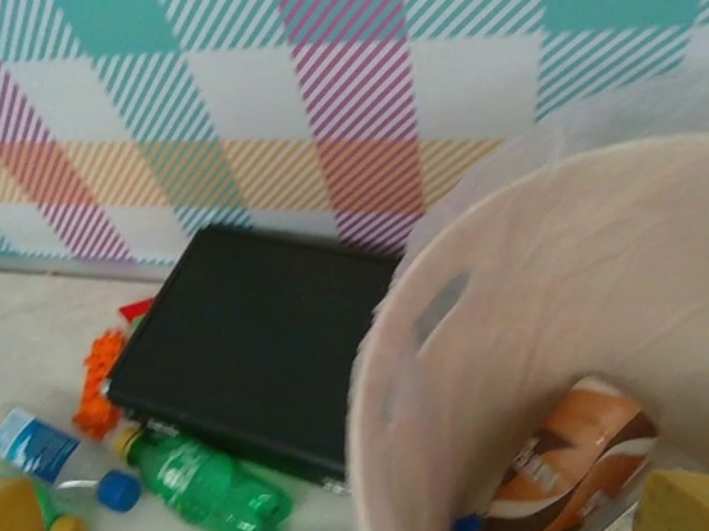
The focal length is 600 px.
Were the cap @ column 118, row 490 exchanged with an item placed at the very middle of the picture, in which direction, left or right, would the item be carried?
left

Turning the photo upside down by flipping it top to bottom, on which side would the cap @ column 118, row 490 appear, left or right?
left

